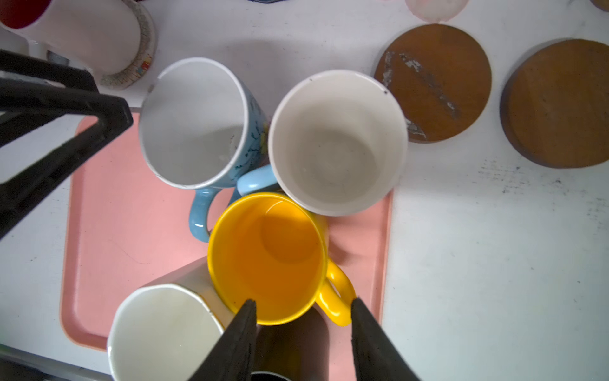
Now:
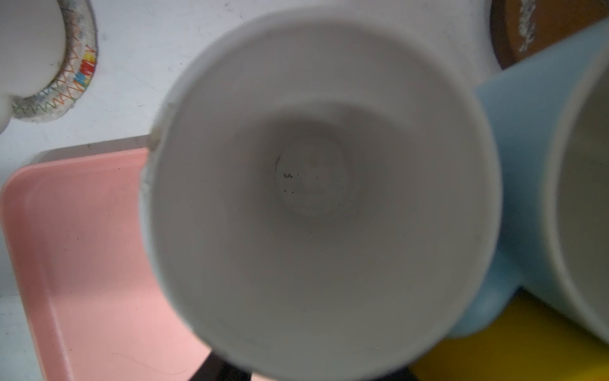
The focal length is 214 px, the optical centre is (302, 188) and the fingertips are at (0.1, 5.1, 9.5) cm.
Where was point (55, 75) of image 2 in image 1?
[127, 66]
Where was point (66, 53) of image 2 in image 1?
[136, 56]
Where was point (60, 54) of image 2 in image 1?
[133, 56]
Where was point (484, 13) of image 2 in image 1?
[372, 66]
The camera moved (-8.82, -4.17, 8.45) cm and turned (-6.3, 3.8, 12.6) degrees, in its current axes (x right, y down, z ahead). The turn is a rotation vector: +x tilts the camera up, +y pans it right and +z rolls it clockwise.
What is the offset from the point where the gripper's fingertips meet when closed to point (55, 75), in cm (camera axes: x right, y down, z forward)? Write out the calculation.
In image 1: (127, 66)
Lens distortion: small
Without the rotation = (127, 66) rotated by (6.3, -3.8, -12.6) degrees = (60, 73)
Parallax in x = 60 - 55 = 5 px, too small to triangulate
Estimated depth: about 14.5 cm
Right of the camera: about -16.8 cm
Down from the camera: about -7.1 cm
From the fingertips = (right, down, depth) - fingertips = (-16.8, -7.1, 14.5) - (0.1, 5.1, 9.5) = (-16.9, -12.2, 5.0) cm
Between the fingers? no
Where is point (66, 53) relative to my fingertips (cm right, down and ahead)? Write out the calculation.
In image 1: (136, 56)
Lens distortion: small
Without the rotation = (136, 56) rotated by (6.3, -3.8, -12.6) degrees = (67, 59)
Parallax in y = 59 - 53 = 6 px, too small to triangulate
Estimated depth: about 14.6 cm
Right of the camera: about -16.2 cm
Down from the camera: about -8.6 cm
From the fingertips = (right, down, depth) - fingertips = (-16.2, -8.6, 14.6) - (0.1, 5.1, 9.5) = (-16.3, -13.7, 5.1) cm
Between the fingers? no
